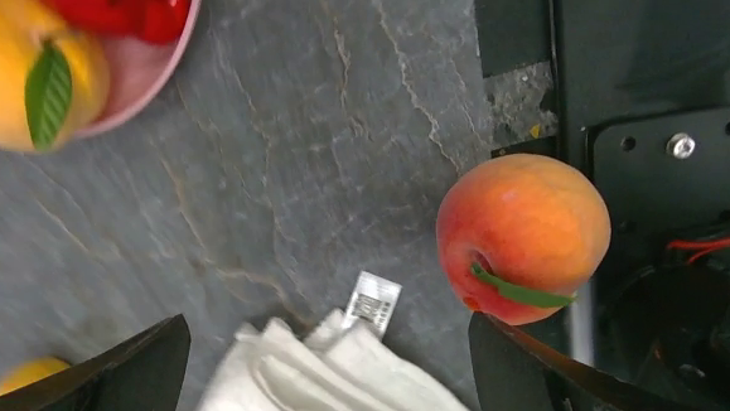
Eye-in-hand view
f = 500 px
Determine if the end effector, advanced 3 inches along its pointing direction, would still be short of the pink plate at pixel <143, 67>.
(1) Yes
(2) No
(1) Yes
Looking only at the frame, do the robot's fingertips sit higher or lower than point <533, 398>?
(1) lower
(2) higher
(2) higher
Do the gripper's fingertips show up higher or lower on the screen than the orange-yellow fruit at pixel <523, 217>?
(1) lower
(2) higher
(1) lower
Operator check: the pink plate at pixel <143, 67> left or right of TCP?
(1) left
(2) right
(1) left
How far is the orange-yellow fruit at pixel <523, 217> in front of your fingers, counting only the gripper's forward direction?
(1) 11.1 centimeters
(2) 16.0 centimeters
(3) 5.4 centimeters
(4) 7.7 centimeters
(3) 5.4 centimeters
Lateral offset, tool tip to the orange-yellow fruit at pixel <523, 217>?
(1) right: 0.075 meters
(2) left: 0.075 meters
(1) right: 0.075 meters
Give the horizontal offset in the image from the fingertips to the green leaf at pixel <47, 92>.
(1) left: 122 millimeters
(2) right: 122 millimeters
(1) left: 122 millimeters
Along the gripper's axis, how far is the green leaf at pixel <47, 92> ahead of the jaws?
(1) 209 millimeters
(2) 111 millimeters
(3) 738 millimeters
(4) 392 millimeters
(2) 111 millimeters
